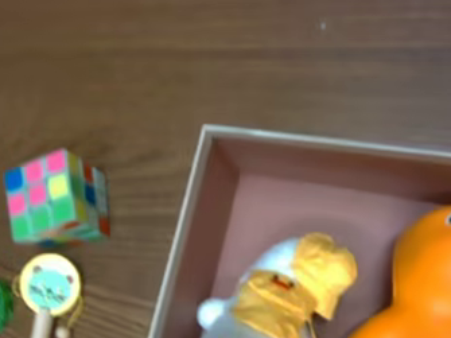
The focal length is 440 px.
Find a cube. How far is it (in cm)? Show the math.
Position in the image: (54, 185)
Endpoints: (6, 203), (107, 191)
Span in pixels = sqrt((107 - 6)^2 + (203 - 191)^2) = 102 px
True span: about 7.8 cm
Depth = focal length * true span / span in pixels = 440 * 7.8 / 102 = 33.6 cm
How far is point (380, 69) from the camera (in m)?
0.306
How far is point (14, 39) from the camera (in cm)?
43.6
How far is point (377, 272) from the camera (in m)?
0.284
